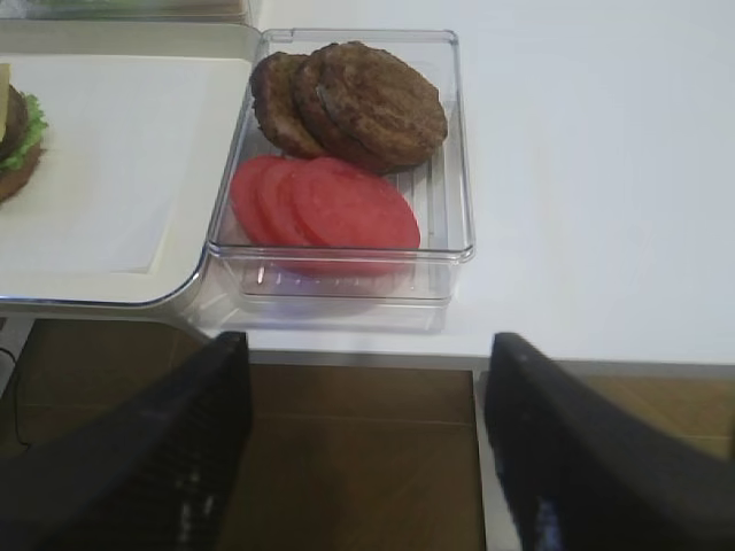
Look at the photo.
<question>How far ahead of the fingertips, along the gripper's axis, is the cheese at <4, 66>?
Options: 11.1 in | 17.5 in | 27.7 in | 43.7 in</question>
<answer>11.1 in</answer>
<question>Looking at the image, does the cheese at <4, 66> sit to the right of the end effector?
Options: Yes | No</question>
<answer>No</answer>
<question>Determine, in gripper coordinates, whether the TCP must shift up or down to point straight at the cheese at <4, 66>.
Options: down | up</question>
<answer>up</answer>
